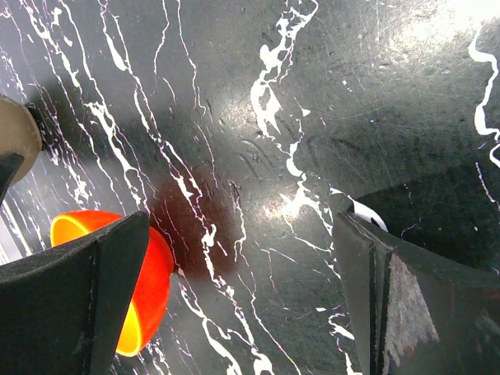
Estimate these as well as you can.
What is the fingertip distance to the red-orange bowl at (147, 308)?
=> 0.108 meters
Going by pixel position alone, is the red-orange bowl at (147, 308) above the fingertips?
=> no
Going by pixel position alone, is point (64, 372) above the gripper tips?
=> no
